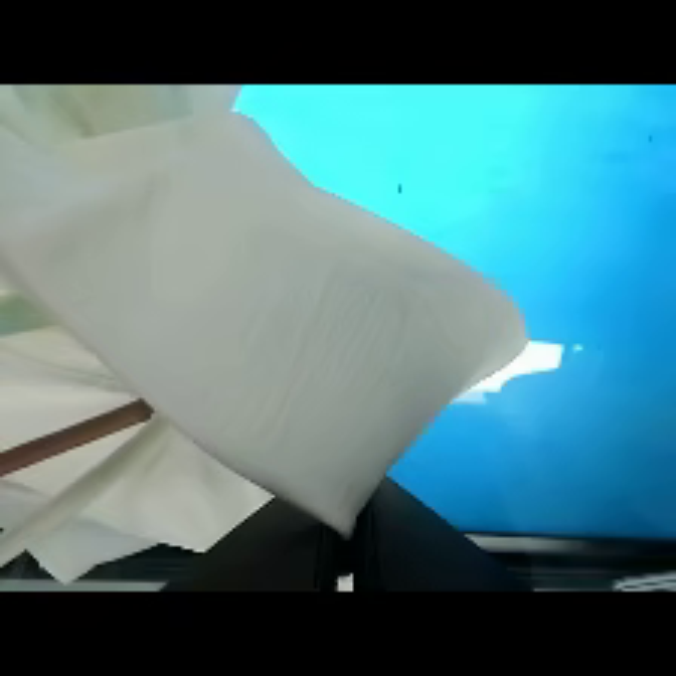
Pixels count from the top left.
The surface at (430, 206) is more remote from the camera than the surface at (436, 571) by 26.4 centimetres.
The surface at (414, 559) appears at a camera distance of 11.8 centimetres.
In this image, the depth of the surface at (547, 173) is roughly 37.7 centimetres.
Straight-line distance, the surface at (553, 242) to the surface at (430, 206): 7.7 centimetres.
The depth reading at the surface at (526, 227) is 38.8 centimetres.
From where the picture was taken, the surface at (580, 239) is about 39.6 centimetres away.
